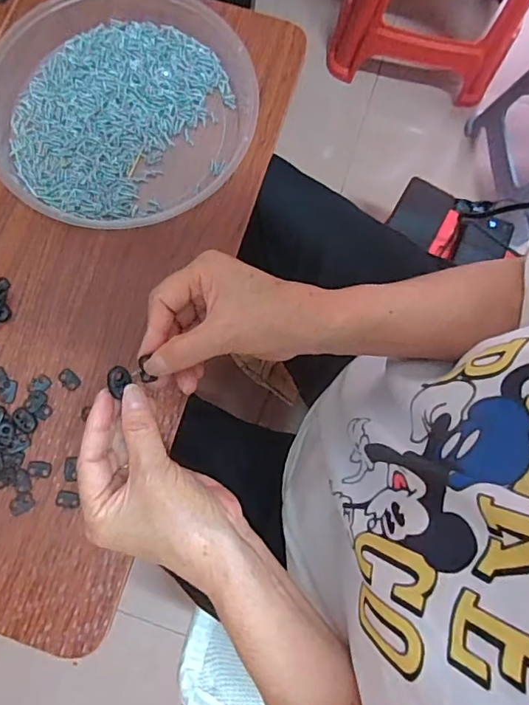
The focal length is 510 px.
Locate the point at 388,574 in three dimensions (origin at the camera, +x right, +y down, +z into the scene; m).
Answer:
(0.058, 0.111, 0.269)

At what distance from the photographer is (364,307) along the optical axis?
0.340m

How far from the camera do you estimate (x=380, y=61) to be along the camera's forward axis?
108.8cm

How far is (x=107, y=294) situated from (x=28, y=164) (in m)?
0.139

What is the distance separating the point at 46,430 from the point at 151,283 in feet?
0.483

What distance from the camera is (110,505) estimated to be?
0.967 ft

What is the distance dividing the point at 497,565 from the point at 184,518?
0.510 feet

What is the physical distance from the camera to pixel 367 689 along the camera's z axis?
287 millimetres

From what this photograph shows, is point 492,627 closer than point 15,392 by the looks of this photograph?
Yes

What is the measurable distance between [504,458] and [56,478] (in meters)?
0.307

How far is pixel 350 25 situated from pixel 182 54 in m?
0.720

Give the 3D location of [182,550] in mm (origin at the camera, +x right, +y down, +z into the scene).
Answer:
(-51, 110, 286)

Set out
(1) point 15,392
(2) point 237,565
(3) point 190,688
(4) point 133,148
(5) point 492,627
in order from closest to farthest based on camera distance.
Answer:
(5) point 492,627 → (2) point 237,565 → (1) point 15,392 → (4) point 133,148 → (3) point 190,688

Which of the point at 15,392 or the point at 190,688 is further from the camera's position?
the point at 190,688

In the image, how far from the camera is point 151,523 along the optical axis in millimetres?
287

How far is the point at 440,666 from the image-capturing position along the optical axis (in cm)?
23.1

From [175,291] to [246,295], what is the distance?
0.046m

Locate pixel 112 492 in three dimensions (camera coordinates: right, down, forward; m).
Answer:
(-0.097, 0.084, 0.303)

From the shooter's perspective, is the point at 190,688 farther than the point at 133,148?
Yes

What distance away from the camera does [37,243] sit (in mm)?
413

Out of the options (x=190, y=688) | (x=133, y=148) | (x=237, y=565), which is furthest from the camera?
(x=190, y=688)

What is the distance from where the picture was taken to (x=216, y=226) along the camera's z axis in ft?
1.444

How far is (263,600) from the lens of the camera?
293mm
